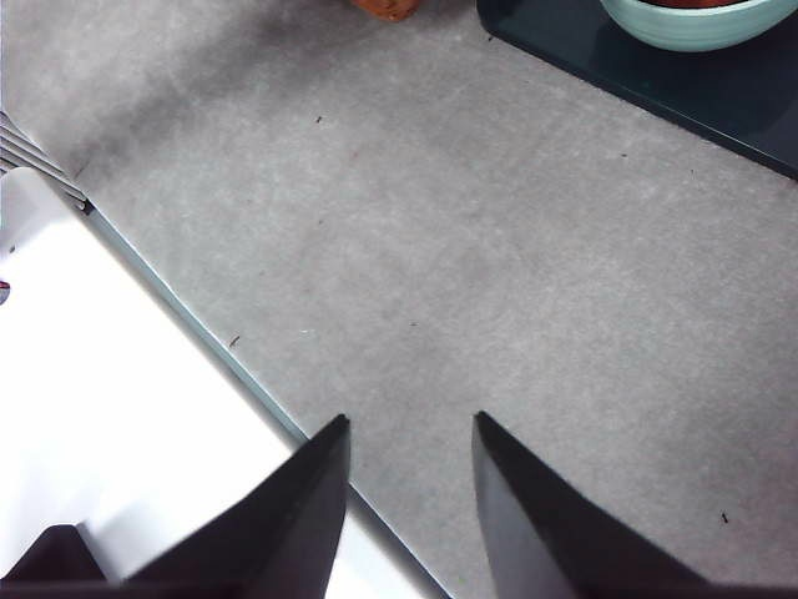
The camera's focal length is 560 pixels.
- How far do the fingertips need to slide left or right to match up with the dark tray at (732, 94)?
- To line the gripper up with the dark tray at (732, 94), it needs to move 16.3 centimeters right.
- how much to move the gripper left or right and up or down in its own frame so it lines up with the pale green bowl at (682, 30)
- In the gripper's own frame, pointing the fingers straight at the pale green bowl at (682, 30) calls for a shift of 12.2 centimeters right and 9.2 centimeters up.
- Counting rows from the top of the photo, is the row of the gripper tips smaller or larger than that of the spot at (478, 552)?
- The row number is smaller for the gripper tips.
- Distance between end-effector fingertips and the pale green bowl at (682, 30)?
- The Euclidean distance from the gripper fingertips to the pale green bowl at (682, 30) is 23.2 centimeters.
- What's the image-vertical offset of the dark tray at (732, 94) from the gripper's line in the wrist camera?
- In the tool frame, the up-or-down offset from the tool line to the dark tray at (732, 94) is 6.5 centimeters up.
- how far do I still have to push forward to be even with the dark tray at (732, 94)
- The approach depth from the fingertips to the dark tray at (732, 94) is about 19.9 centimeters.
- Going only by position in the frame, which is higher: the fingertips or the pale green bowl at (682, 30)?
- The pale green bowl at (682, 30) is higher in the frame.
